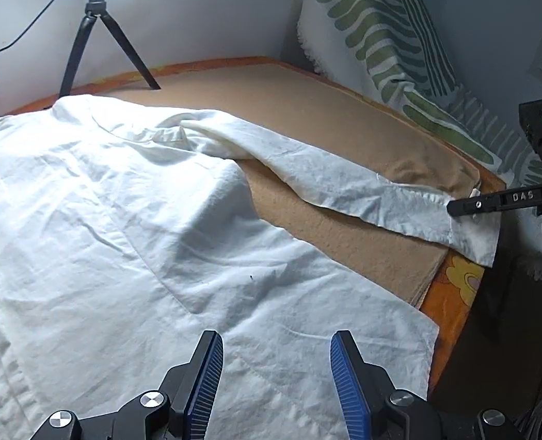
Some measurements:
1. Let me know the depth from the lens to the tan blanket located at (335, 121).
46.2 cm.
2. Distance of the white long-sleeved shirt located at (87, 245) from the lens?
19.8 cm.
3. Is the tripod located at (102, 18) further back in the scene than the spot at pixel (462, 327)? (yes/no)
Yes.
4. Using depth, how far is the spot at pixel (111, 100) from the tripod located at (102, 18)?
13.5 cm.
